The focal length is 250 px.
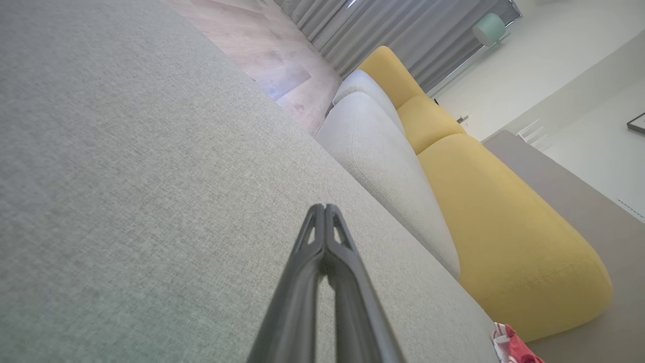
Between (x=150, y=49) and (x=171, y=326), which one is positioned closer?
(x=171, y=326)

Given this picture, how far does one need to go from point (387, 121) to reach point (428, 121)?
0.80 metres

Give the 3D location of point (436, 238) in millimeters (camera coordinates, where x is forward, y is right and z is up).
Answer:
(712, 331, -136)

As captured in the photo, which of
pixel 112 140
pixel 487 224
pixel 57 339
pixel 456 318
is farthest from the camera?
pixel 487 224

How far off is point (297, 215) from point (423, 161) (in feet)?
4.86

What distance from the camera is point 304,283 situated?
0.221ft

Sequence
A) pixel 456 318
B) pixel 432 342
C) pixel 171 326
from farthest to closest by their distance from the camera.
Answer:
pixel 456 318 → pixel 432 342 → pixel 171 326

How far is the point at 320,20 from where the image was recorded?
311.1 cm

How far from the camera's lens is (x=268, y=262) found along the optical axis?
0.18 m

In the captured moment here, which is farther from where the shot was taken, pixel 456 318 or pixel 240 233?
pixel 456 318

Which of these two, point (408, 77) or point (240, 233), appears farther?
point (408, 77)

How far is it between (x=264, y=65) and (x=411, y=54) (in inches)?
97.40

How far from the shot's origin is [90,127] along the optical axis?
14.0 cm

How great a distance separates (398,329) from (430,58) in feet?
12.18

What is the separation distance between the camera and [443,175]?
127.9 centimetres

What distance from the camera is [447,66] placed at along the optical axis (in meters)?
3.17

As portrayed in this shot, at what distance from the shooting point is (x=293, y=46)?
2370 millimetres

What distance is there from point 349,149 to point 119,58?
53.0 cm

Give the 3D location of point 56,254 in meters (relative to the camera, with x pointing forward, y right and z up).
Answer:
(0.101, -0.115, -0.027)

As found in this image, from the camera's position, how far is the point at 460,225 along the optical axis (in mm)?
968

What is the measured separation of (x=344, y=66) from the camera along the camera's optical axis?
3.34 m

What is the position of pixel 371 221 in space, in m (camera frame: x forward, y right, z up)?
(0.341, 0.068, -0.041)

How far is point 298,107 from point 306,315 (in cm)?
155.6
